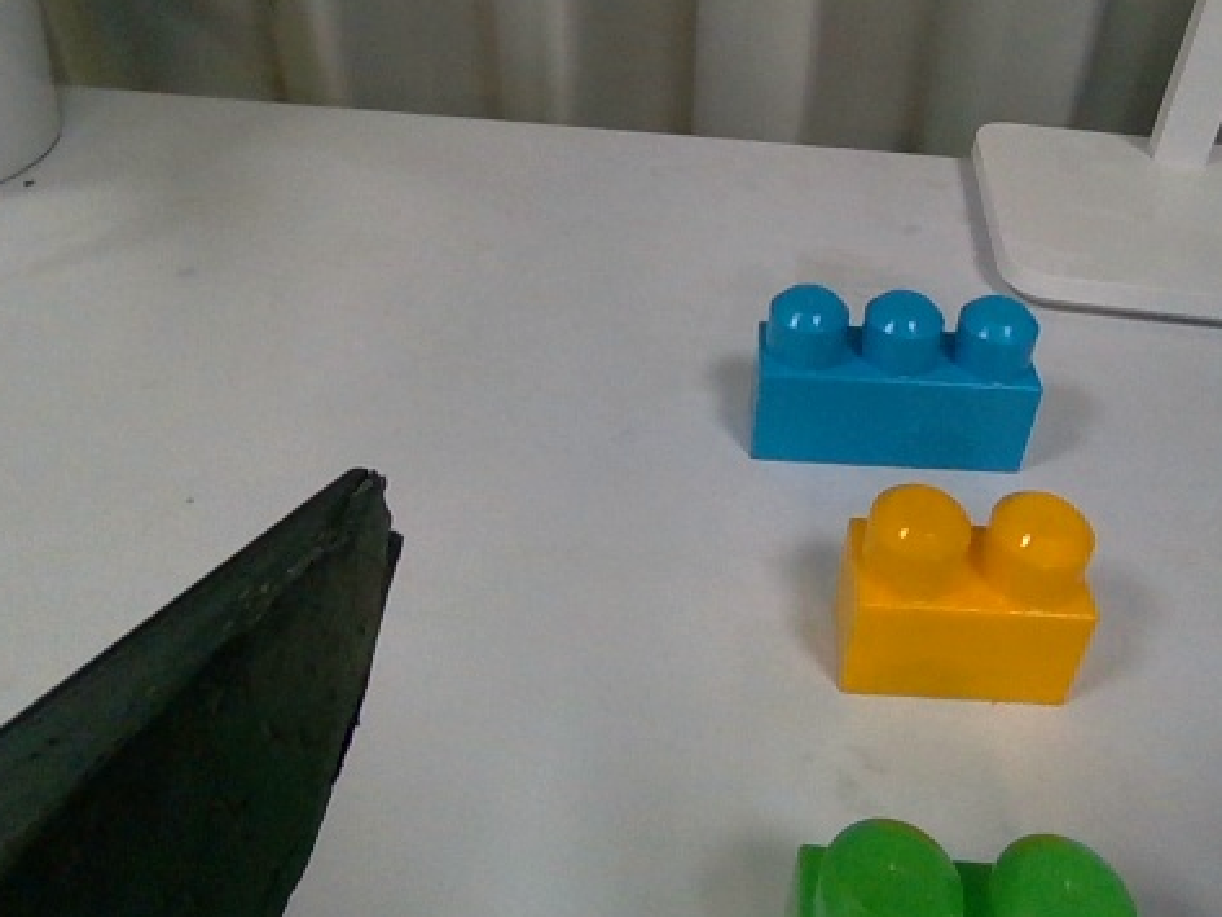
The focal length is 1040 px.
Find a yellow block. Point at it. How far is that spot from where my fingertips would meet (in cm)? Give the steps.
Where the fingertips would meet: at (815, 505), depth ≈ 10.2 cm
Yellow block: at (961, 612), depth ≈ 27.5 cm
Forward = object depth - fingertip depth = 27.5 - 10.2 = 17.3 cm
Right of the fingertips ≈ 5.7 cm
Down from the fingertips ≈ 6.0 cm
Distance = √(forward² + right² + down²) = √(17.3² + 5.7² + 6.0²) = 19.2 cm
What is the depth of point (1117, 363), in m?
0.45
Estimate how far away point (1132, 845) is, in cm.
26.2
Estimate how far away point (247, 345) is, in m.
0.42
